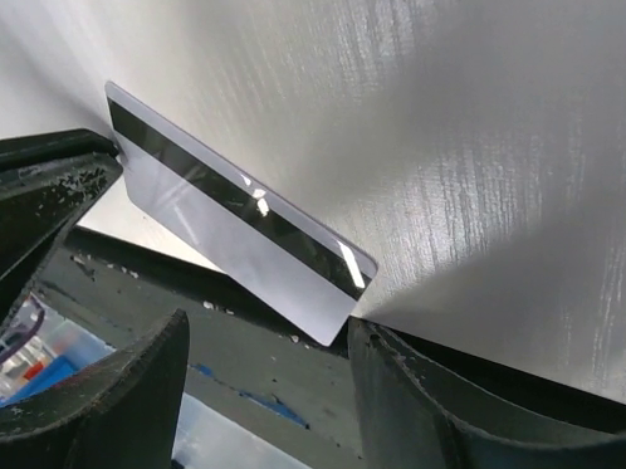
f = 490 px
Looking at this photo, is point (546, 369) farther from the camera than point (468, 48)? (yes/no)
yes
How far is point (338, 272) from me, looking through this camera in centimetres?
About 12.2 cm.
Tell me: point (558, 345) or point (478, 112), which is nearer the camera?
The closer one is point (478, 112).
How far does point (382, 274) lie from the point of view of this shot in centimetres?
The depth is 11.2 cm.
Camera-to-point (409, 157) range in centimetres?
Close to 8.4 cm.
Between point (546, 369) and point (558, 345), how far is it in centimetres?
Around 1.0 cm.
